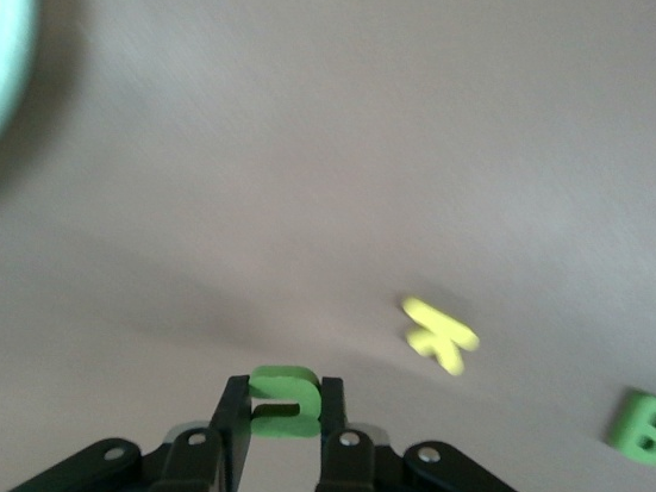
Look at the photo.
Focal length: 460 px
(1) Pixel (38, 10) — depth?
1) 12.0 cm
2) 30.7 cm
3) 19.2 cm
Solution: 3
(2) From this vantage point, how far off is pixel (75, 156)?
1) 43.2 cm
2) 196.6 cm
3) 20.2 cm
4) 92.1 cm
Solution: 3
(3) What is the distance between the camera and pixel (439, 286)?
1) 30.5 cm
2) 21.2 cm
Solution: 2
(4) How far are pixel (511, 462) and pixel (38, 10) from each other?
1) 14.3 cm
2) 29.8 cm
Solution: 2
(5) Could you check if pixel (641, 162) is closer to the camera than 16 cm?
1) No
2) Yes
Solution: 1
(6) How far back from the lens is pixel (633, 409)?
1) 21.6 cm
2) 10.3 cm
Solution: 1
